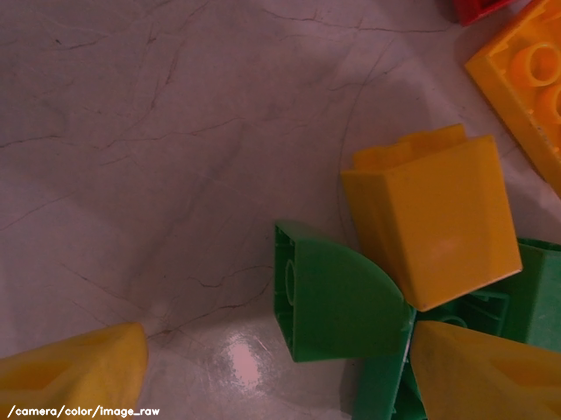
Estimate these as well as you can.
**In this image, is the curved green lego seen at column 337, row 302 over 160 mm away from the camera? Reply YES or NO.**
NO

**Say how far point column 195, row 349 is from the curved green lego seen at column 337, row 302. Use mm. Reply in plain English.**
My estimate is 55 mm.

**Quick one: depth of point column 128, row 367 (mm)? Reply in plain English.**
Somewhere near 82 mm.

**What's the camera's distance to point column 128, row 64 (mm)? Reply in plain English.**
Depth: 99 mm.

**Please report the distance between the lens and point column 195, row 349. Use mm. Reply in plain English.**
Point column 195, row 349 sits about 112 mm away.

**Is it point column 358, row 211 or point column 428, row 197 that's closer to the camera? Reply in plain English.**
Point column 428, row 197, it seems.

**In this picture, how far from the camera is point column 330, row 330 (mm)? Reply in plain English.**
Its depth is about 85 mm.

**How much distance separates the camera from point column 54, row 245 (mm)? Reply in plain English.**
Roughly 101 mm.

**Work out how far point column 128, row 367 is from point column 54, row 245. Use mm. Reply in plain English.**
Estimated: 45 mm.

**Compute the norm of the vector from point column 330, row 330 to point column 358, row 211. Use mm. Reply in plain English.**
Close to 39 mm.

